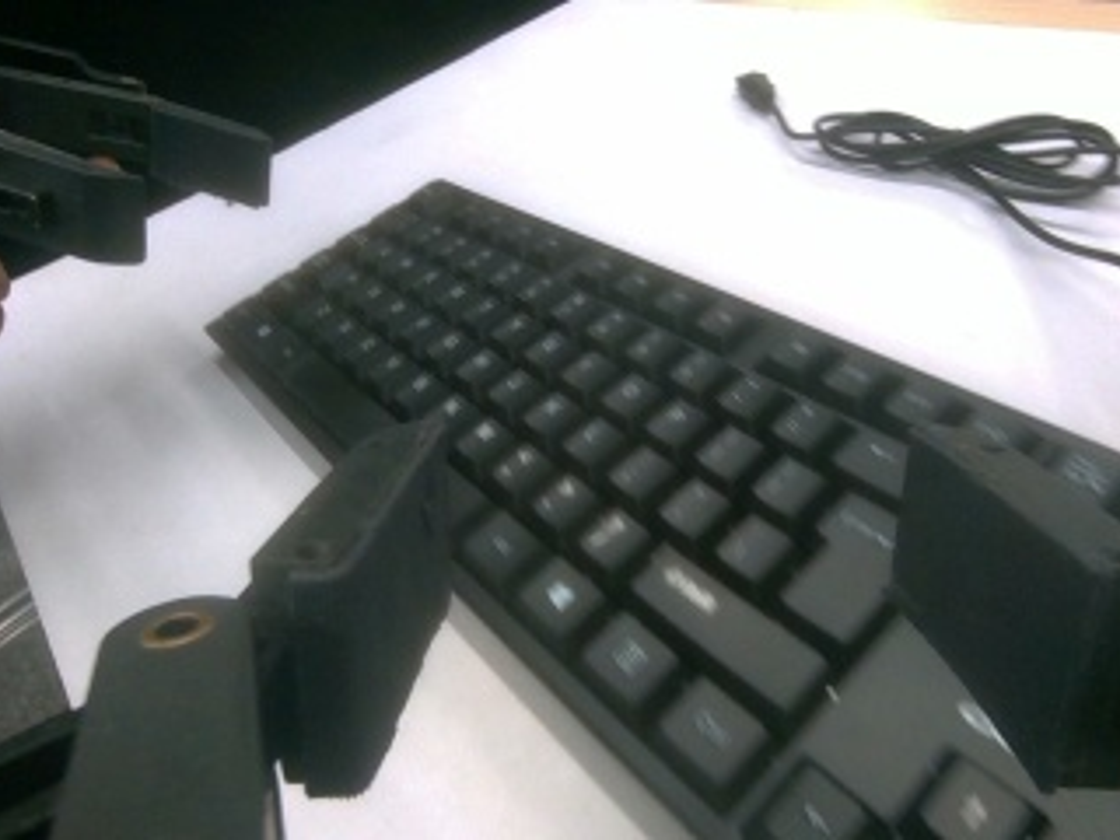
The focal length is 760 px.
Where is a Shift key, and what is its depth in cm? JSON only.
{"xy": [747, 649], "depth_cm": 16.0}
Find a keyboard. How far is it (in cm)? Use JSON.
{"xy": [680, 432], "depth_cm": 20.7}
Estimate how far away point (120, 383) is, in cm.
32.9
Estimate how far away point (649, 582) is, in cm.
17.7
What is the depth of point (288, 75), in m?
0.546
